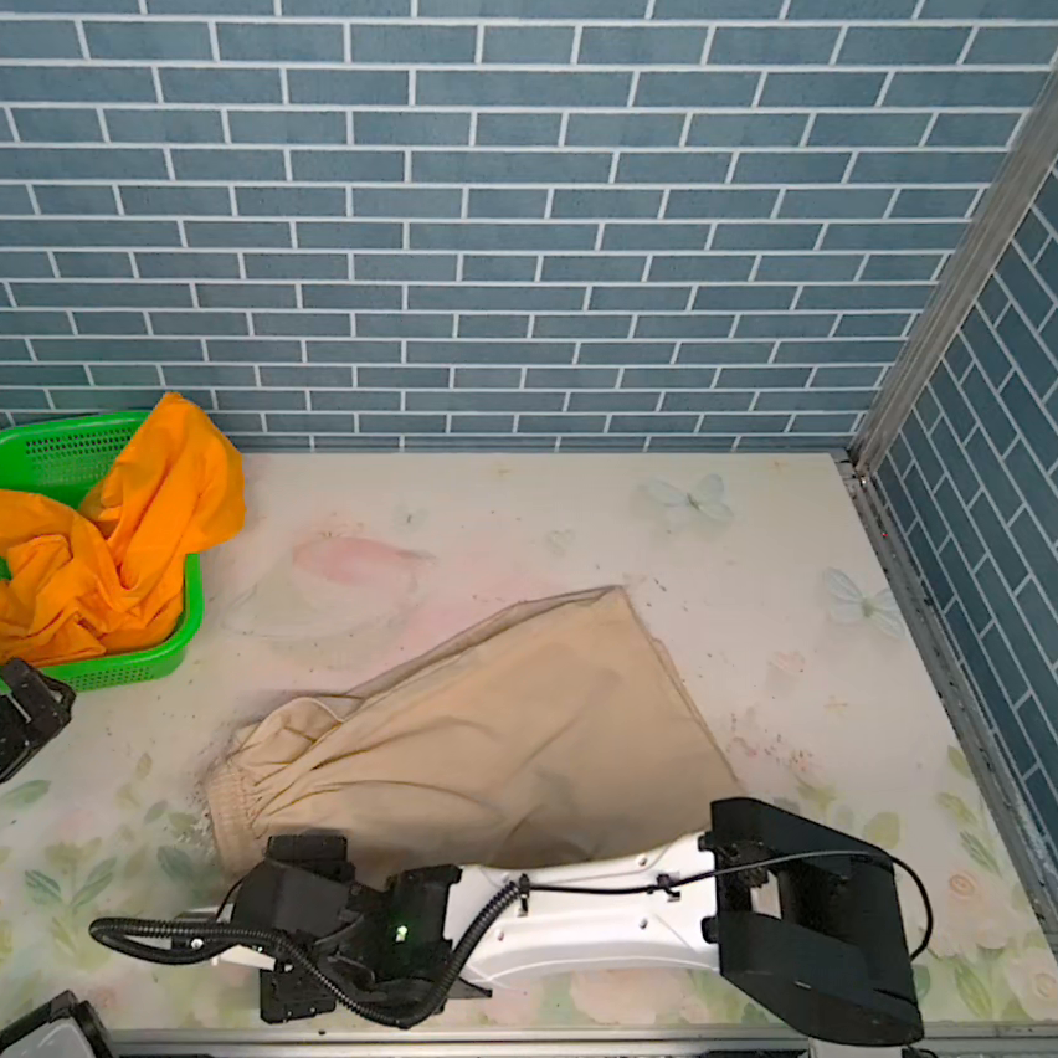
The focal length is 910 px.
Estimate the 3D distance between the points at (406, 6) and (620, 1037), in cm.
95.4
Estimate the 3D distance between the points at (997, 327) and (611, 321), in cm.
42.3
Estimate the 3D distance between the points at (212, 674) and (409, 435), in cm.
45.0
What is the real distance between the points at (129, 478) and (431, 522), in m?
0.378
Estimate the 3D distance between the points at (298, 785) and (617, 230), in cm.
69.2
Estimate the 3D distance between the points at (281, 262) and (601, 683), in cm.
60.8
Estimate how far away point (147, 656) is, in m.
0.946
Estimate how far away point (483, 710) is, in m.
0.978
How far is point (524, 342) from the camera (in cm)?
114.3
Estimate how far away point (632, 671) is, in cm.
102.9
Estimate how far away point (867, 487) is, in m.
1.280
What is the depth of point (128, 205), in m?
1.010
